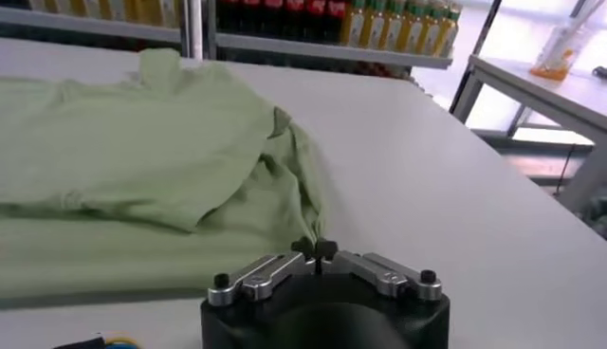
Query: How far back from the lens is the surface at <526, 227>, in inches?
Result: 12.1
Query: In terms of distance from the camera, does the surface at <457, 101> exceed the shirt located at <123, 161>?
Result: yes
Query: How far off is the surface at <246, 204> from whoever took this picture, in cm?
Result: 25.5
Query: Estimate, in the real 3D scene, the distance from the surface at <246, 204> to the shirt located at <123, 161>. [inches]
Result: 4.8
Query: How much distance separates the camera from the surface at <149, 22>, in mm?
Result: 993
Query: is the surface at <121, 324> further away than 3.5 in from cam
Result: yes
